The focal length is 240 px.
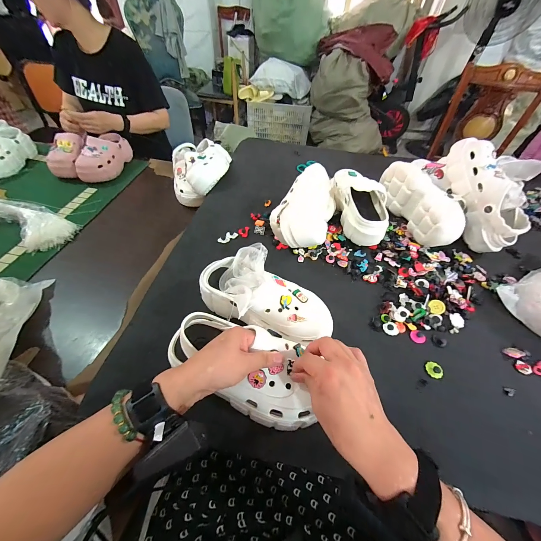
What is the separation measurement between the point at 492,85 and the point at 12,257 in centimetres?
217.9

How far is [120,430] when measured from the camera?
239 millimetres

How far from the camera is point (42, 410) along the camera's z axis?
1.150 ft

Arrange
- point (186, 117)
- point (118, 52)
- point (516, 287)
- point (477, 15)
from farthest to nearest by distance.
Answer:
1. point (477, 15)
2. point (186, 117)
3. point (118, 52)
4. point (516, 287)

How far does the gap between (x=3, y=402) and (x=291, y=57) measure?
9.419 ft

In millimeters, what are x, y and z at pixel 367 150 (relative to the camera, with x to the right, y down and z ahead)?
(924, -1144, 2308)

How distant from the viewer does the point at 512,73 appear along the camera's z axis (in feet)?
3.988

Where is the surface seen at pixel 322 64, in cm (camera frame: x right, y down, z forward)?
(42.1, -166.8, 195.7)

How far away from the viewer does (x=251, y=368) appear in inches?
11.70

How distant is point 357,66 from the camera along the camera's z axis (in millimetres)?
1858

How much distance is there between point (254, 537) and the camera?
0.360 metres

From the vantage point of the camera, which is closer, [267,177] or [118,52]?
[267,177]

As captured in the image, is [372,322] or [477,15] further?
[477,15]

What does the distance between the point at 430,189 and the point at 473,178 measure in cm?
8.6

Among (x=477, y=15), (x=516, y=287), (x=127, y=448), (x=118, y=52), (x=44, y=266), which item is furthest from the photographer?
(x=477, y=15)

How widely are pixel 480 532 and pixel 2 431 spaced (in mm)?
548

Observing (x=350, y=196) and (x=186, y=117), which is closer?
(x=350, y=196)

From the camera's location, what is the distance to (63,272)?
642mm

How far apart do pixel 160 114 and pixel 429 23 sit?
2216 millimetres

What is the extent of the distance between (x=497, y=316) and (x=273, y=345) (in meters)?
0.479

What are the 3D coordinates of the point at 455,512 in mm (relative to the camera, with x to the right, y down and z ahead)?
(157, 206, 206)

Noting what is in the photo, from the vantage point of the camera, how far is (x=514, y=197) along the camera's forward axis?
0.515 metres

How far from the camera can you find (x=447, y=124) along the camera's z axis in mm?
1383
